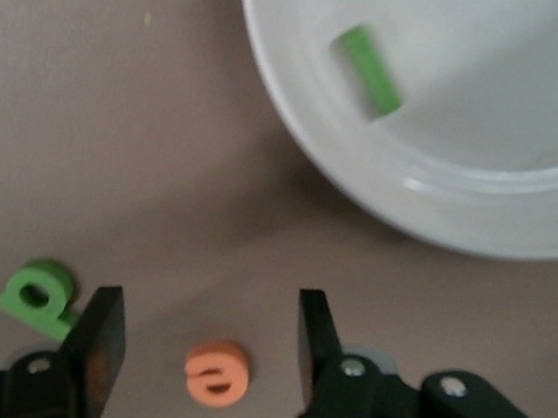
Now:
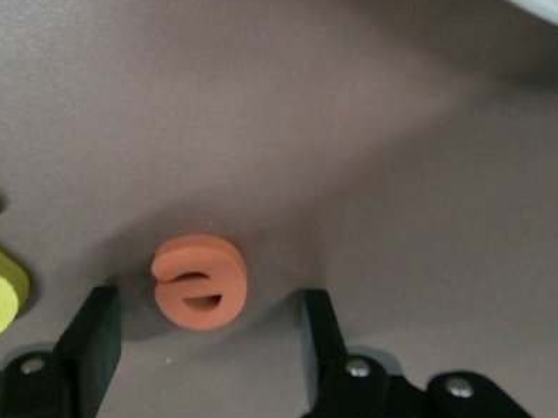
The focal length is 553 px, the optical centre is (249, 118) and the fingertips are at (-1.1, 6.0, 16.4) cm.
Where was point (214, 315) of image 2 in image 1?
[226, 397]
